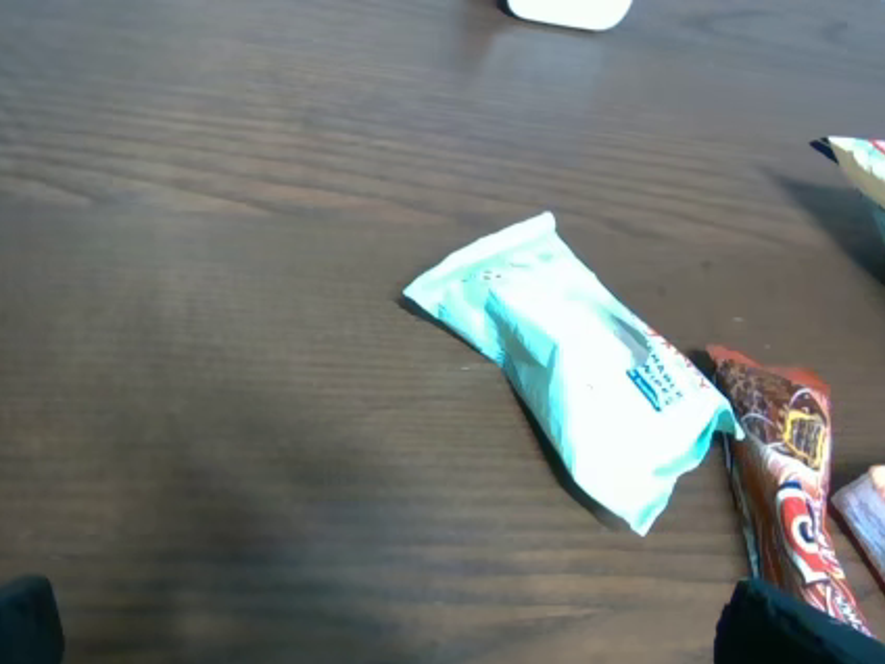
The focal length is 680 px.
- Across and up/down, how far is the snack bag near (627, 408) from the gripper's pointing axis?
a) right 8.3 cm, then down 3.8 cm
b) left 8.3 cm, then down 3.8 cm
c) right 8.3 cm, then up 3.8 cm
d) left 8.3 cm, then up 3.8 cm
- a
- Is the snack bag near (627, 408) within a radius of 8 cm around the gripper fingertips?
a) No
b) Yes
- a
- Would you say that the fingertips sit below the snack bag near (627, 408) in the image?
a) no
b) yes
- b
